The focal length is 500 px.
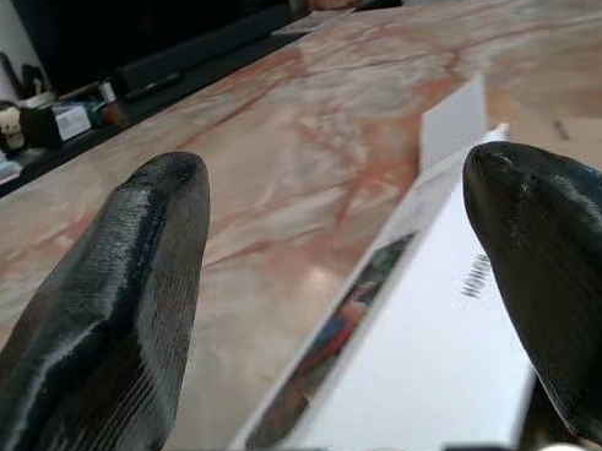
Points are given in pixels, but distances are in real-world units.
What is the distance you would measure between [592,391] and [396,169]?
317 mm

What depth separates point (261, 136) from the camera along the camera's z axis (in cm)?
50.3

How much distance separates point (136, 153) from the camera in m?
0.563

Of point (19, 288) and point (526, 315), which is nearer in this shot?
point (526, 315)

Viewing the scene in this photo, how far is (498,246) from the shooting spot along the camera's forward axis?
0.284 feet

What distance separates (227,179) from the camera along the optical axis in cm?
43.6

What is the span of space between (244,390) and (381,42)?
1.968 ft

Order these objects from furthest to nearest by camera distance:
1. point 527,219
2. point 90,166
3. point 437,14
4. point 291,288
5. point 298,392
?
point 437,14 → point 90,166 → point 291,288 → point 298,392 → point 527,219

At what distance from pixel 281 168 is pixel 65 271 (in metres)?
0.372

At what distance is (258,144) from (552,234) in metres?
0.434

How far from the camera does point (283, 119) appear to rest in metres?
0.529

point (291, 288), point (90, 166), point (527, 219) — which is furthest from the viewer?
point (90, 166)

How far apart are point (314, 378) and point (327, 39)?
708 mm

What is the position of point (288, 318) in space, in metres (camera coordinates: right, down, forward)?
(-0.007, 0.049, 0.269)

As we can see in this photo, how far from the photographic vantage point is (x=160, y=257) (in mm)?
65

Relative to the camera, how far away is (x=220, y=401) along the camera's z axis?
232 mm

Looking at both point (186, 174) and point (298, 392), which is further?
point (298, 392)

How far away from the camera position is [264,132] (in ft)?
1.678

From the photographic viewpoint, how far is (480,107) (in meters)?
0.324

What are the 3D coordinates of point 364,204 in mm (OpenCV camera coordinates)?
(43, -15, 347)

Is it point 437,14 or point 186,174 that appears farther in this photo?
point 437,14

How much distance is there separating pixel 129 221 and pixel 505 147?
0.216ft

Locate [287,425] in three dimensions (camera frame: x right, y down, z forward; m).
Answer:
(-0.005, 0.073, 0.184)
